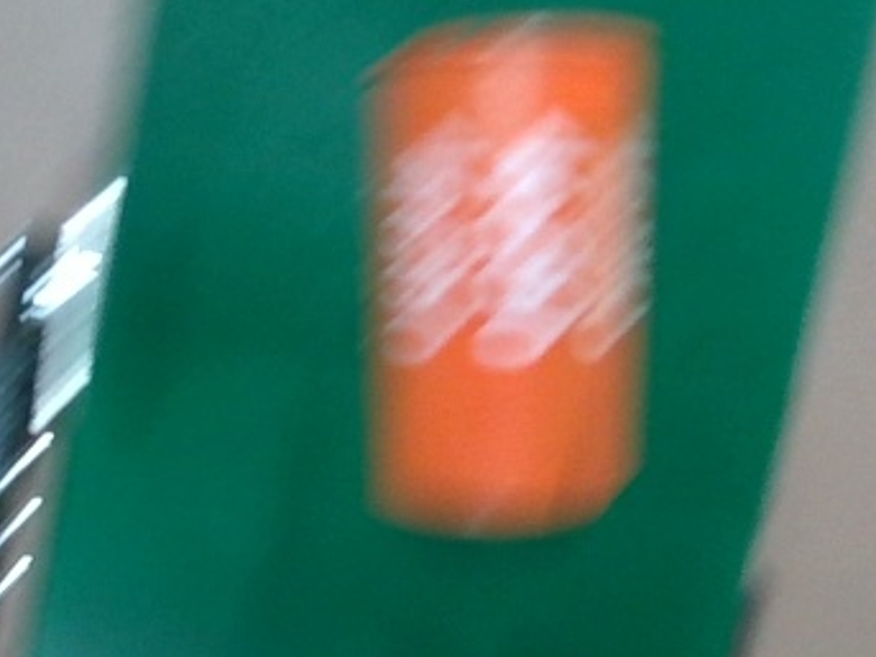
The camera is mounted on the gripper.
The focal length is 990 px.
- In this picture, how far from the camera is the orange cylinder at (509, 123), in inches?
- 7.5 in.
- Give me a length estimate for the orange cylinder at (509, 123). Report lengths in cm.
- 10.5 cm.
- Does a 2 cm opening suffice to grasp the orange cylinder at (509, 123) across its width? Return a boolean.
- False
